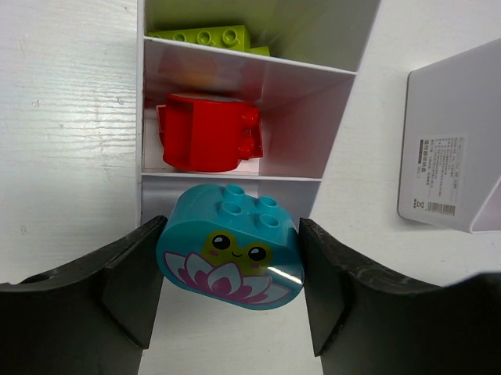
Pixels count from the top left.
How much further along its pointing direction must the tool tip go to reach the level of the red brick near (207, 133)? Reply in plain English.
Around 2.4 cm to go.
Figure out whether the red brick near (207, 133) lies left or right of the hand. Reply in plain English.
For the red brick near (207, 133), it's left.
Looking at this frame, how far are the fingertips from the teal rounded brick near (229, 249)? Reply in plain English.
Something like 3.5 cm.
